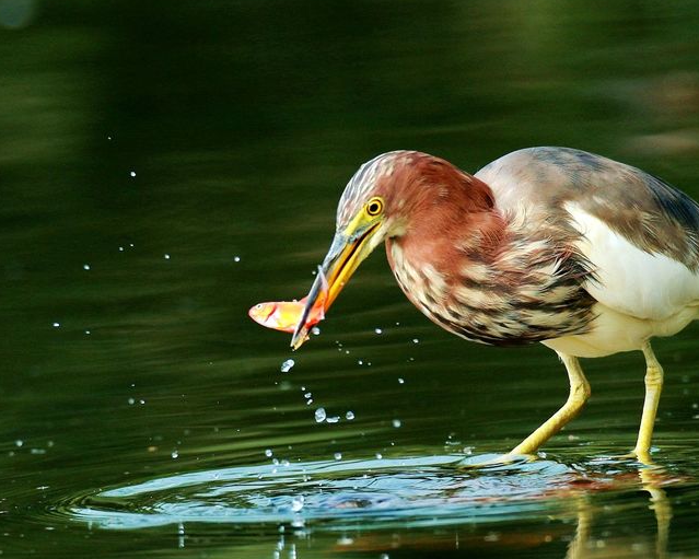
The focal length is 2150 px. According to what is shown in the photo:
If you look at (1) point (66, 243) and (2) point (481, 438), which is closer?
(2) point (481, 438)

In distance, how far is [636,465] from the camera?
7928 millimetres

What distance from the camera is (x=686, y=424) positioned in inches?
339

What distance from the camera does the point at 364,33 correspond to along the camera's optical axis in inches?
842

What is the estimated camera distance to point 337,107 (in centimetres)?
1739

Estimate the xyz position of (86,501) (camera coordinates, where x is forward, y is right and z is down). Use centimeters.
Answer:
(790, -96, 81)

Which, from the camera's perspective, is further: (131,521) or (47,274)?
(47,274)

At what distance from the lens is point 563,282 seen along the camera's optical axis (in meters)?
7.82

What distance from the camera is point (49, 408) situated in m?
9.59

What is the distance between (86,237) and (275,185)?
5.49 ft

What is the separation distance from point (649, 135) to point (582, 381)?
7.06 metres

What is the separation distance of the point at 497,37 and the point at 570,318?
42.5ft

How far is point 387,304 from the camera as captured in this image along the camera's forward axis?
11.0 m

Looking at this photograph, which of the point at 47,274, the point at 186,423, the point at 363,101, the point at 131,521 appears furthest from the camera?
the point at 363,101

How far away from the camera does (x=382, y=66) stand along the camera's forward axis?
19469mm

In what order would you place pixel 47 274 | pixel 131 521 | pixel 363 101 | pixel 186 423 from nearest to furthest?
1. pixel 131 521
2. pixel 186 423
3. pixel 47 274
4. pixel 363 101

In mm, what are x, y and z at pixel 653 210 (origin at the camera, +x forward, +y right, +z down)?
(8222, 1164, -264)

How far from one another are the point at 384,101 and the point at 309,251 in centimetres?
535

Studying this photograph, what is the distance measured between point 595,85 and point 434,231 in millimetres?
10298

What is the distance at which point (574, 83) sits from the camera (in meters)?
17.9

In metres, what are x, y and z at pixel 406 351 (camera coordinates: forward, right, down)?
(10.09, 0.27, 0.34)

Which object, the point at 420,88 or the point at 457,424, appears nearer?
the point at 457,424

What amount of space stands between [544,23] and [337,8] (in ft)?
8.04
